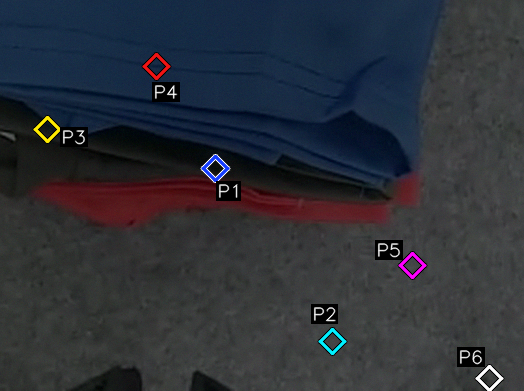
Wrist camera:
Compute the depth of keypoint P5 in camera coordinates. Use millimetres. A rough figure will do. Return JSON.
{"value_mm": 325}
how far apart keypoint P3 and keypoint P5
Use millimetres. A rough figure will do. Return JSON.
{"value_mm": 153}
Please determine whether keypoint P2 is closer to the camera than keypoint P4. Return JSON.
{"value": false}
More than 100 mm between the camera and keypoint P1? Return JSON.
{"value": true}
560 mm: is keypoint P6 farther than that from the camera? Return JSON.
{"value": false}
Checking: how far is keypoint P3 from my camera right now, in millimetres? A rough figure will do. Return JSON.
{"value_mm": 241}
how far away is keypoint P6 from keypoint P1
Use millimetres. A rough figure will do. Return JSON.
{"value_mm": 154}
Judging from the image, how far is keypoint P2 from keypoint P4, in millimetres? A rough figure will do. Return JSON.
{"value_mm": 135}
